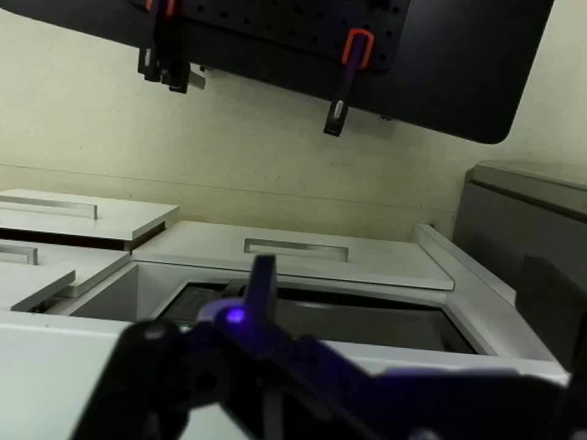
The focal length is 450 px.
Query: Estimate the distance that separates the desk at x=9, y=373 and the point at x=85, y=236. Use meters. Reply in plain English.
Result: The estimated distance from the point at x=85, y=236 to the desk at x=9, y=373 is 0.46 meters.
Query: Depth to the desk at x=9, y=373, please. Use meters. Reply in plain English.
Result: Relative to the camera, the desk at x=9, y=373 sits at a depth of 0.55 meters.
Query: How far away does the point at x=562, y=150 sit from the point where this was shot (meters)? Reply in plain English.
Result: The range from the camera to the point at x=562, y=150 is 1.36 meters.
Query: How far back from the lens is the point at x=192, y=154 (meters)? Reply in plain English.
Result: Looking through the camera, the point at x=192, y=154 is about 1.42 meters away.
